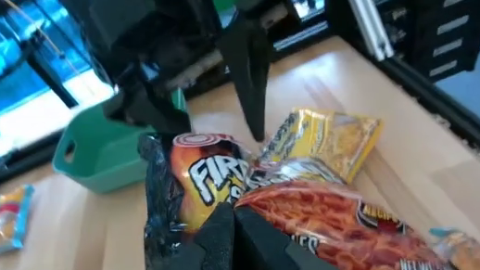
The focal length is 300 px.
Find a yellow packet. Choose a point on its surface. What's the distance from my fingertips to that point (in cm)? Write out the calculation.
Where the fingertips would meet: pixel (229, 213), depth ≈ 11.0 cm
Yellow packet: pixel (332, 135), depth ≈ 32.2 cm
Ahead = object depth - fingertip depth = 32.2 - 11.0 = 21.2 cm
Right of the fingertips ≈ 13.0 cm
Down from the fingertips ≈ -4.6 cm
Distance = √(ahead² + right² + down²) = √(21.2² + 13.0² + (-4.6)²) = 25.3 cm
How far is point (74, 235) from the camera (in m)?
0.436
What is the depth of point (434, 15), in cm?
47.5
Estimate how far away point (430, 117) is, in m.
0.330
